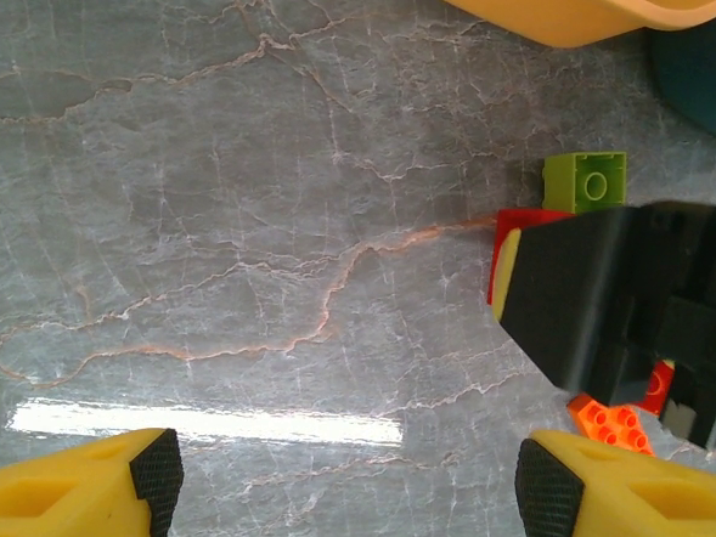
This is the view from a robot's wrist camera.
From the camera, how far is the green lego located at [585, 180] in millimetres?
It's about 226 millimeters away.

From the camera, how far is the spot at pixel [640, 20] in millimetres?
It's about 173 millimeters away.

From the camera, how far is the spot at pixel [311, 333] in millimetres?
It's about 211 millimeters away.

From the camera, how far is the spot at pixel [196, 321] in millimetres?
It's about 193 millimeters away.

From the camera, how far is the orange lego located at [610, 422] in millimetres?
It's about 266 millimeters away.

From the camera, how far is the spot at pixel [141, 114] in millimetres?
It's about 178 millimeters away.

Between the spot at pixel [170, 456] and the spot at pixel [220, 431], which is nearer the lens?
The spot at pixel [170, 456] is nearer the lens.

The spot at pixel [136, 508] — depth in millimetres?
Estimated at 73 millimeters.

